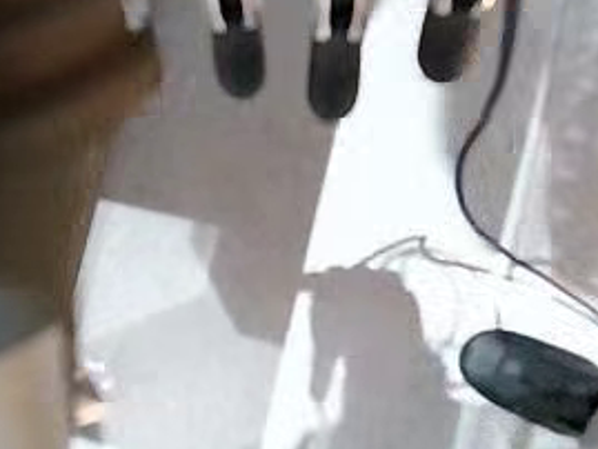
The image puts point [263, 265] at a depth of 62 centimeters.
Point [352, 281] has a depth from the camera of 61 centimeters.
Seen from the camera, point [543, 194] lies at a depth of 59 centimeters.
Point [514, 105] has a depth from the camera of 60 centimeters.
From point [514, 105] to point [210, 365] it is 34 centimeters.
From where the picture was taken, point [485, 314] is about 59 centimeters away.
The range from the camera to point [270, 272] is 62 centimeters.
The distance between the lens and point [210, 365] is 61 centimeters.
